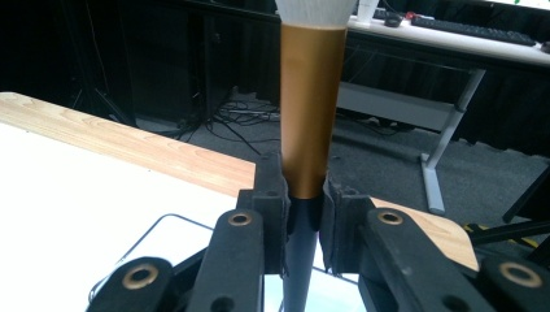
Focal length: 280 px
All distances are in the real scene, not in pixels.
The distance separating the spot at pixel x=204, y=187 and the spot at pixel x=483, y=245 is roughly 4.5 ft.
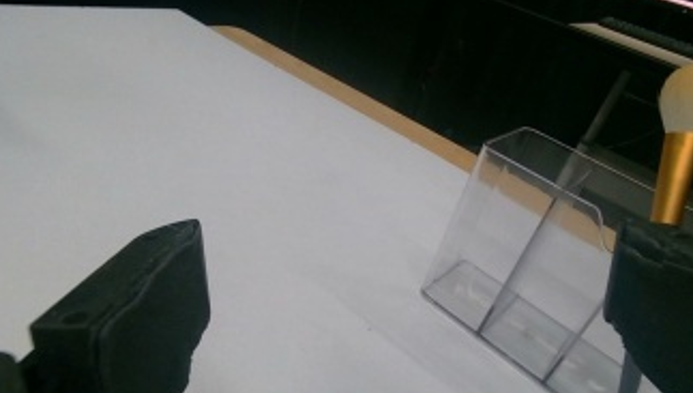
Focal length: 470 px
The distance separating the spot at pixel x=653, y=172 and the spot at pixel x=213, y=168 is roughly 5.3 ft.
